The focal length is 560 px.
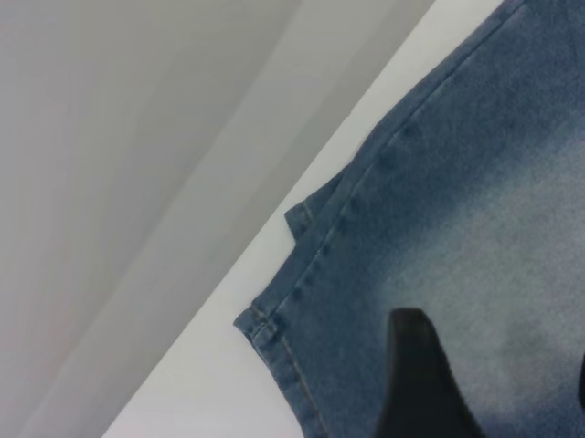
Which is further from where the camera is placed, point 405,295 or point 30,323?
point 30,323

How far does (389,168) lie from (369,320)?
0.293 ft

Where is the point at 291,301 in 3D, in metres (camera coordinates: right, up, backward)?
(-0.005, -0.049, -0.356)

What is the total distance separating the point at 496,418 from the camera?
284 millimetres

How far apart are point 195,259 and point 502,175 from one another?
232 millimetres

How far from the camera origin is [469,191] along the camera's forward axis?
0.304 m

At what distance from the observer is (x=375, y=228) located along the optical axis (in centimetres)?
32.6

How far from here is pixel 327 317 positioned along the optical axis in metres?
0.339

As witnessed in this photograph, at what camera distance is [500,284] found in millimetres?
290

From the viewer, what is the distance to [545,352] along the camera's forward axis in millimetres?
274

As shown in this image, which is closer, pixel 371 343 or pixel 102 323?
pixel 371 343

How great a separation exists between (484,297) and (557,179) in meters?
0.069

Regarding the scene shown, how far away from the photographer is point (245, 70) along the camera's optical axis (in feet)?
1.295

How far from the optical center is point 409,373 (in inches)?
4.16

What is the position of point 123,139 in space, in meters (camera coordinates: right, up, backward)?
(-0.120, 0.060, -0.387)

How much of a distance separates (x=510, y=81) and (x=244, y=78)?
0.597 ft
